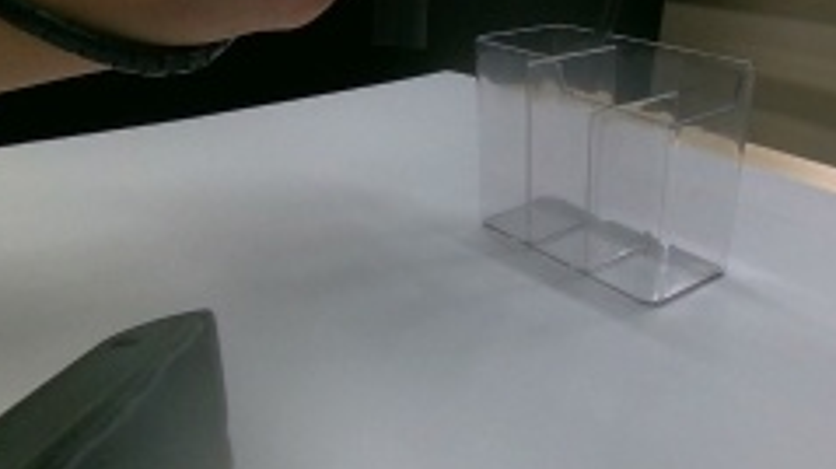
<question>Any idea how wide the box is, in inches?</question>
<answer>5.0 inches</answer>
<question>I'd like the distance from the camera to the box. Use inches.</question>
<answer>12.8 inches</answer>
